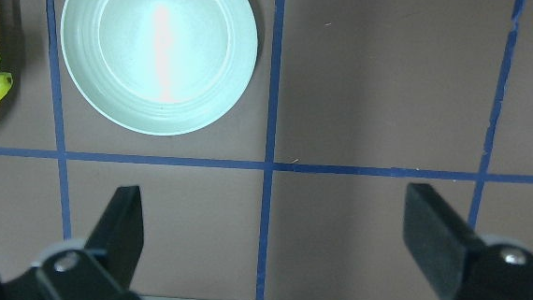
In the wrist cam, what up/down offset separates the end effector's pointing axis from the pale green plate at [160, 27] (cm)? Answer in a sentence. Offset is 3.8 cm up.
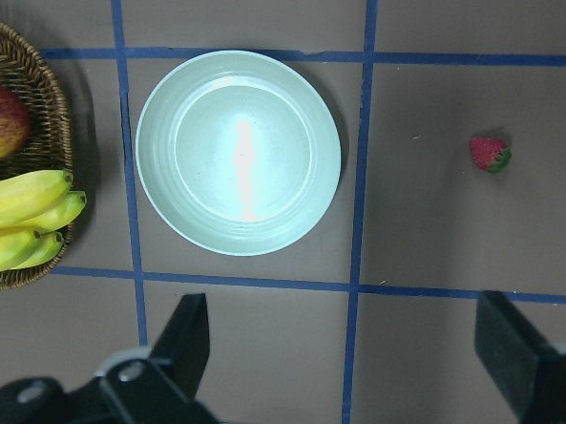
In the wrist cam, what up/down offset separates the end effector's pointing axis from the pale green plate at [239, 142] (cm)? Answer in a sentence. Offset is 2.9 cm up.
